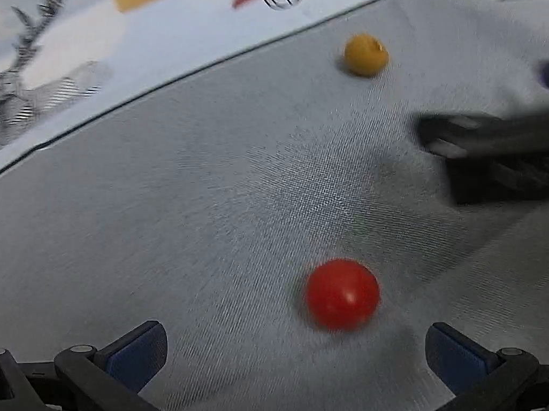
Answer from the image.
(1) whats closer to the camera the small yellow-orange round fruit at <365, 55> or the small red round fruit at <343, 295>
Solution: the small red round fruit
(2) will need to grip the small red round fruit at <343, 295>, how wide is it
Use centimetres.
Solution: 3.1 cm
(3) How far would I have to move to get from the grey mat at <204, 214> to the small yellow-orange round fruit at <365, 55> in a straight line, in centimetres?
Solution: 13.7 cm
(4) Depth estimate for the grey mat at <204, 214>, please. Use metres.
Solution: 0.198 m
